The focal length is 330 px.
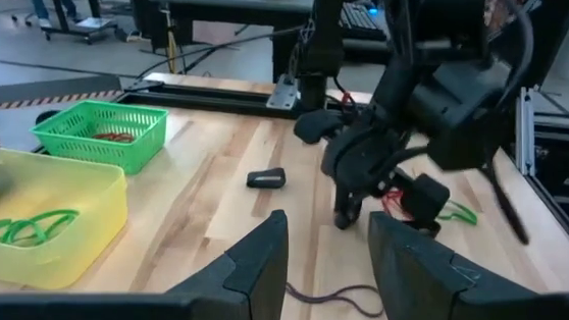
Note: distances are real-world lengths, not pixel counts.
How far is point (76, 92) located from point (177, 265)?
301.5 cm

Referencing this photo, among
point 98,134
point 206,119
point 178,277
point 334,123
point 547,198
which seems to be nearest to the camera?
point 178,277

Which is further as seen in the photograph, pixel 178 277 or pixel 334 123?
pixel 334 123

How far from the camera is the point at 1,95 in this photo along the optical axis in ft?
8.876

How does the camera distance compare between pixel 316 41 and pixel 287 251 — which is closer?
pixel 287 251

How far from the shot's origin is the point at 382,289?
0.298ft

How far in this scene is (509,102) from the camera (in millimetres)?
238

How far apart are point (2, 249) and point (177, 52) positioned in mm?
969

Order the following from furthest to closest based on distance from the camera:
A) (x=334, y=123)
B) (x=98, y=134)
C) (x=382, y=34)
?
(x=382, y=34) → (x=98, y=134) → (x=334, y=123)

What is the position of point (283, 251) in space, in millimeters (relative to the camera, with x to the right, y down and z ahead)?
(0, 25, 89)

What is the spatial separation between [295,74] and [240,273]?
1.823 ft

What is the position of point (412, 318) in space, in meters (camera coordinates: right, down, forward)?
(0.029, 0.036, 0.073)

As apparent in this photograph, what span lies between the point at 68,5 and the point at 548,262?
5298 mm

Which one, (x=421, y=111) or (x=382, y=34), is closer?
(x=421, y=111)

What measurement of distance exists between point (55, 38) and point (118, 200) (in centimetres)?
472.9

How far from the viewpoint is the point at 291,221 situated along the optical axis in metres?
0.408

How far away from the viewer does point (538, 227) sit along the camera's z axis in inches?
16.13

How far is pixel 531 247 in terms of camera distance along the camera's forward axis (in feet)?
1.247

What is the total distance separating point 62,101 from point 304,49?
2747mm

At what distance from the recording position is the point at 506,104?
9.40 inches

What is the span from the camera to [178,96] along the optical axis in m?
0.677

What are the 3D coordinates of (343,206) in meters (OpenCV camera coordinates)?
(0.071, 0.056, 0.393)

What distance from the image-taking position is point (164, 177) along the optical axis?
473 mm
